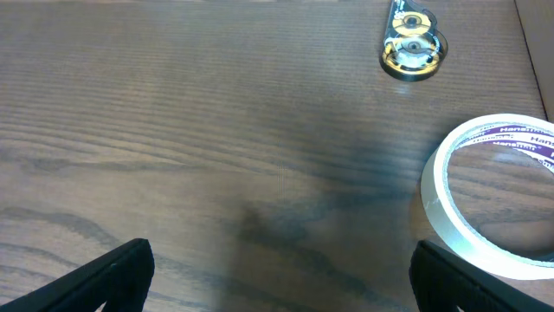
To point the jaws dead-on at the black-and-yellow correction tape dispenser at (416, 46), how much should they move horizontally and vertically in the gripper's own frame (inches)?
right by 4, up by 2
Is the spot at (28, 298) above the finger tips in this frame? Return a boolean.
false
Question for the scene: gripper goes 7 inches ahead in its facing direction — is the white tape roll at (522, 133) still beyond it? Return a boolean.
false
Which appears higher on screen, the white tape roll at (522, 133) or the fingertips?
the white tape roll at (522, 133)
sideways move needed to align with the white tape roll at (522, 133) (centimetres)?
right by 15
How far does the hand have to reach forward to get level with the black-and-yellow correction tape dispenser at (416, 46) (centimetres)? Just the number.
16
